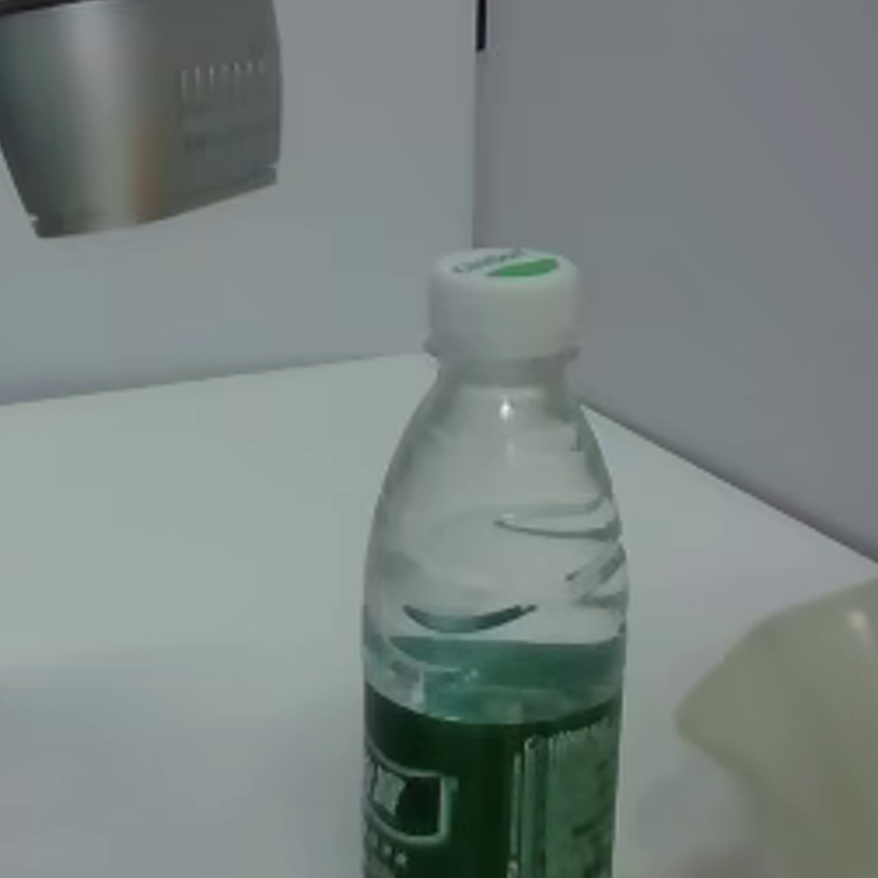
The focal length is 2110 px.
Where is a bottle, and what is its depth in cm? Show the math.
Location: (494, 652)
Endpoints: (366, 631), (624, 641)
Span in pixels = √((624 − 366)² + (641 − 631)²) = 258 px
True span ≈ 5.8 cm
Depth = focal length × true span ÷ span in pixels = 2110 × 5.8 ÷ 258 = 47.4 cm
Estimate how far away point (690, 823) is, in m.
0.60
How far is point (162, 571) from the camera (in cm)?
77.7
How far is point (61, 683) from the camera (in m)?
0.69
